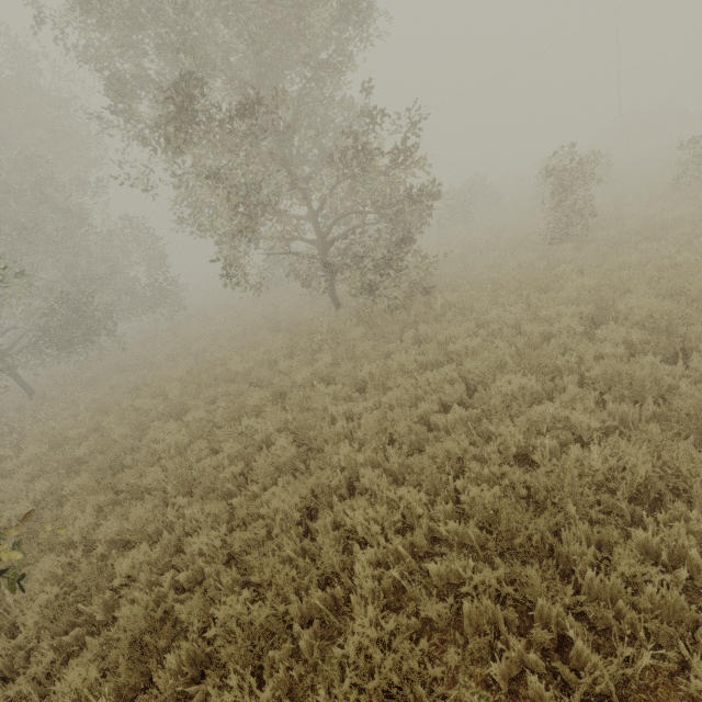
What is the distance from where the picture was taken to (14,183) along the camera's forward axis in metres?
15.6

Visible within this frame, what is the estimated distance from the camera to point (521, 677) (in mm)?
2832

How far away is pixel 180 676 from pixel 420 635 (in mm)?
2347

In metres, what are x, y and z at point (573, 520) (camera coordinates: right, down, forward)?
(2.10, 1.60, 3.32)

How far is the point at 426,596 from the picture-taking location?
3523 millimetres

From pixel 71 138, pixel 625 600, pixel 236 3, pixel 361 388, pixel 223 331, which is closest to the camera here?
pixel 625 600

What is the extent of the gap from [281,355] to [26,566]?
701 cm

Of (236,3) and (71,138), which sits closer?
(236,3)

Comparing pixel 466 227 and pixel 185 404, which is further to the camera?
pixel 466 227

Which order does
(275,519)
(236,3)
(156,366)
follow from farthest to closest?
(156,366)
(236,3)
(275,519)

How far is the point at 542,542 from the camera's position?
134 inches

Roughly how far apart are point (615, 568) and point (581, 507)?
1.99 ft

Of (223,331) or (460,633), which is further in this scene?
(223,331)

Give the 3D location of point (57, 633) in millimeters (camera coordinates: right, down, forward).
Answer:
(-3667, 3530, 4387)

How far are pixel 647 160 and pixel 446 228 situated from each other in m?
13.2

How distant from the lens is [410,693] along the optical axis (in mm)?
2742

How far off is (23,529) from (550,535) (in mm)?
5112

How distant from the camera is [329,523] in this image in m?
4.63

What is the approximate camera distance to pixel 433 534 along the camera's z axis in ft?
13.7

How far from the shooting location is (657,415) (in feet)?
15.0

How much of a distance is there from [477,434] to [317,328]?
7.52m

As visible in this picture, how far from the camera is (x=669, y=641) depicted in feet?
8.89

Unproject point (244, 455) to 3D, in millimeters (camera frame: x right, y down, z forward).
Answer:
(-2000, 1958, 6562)
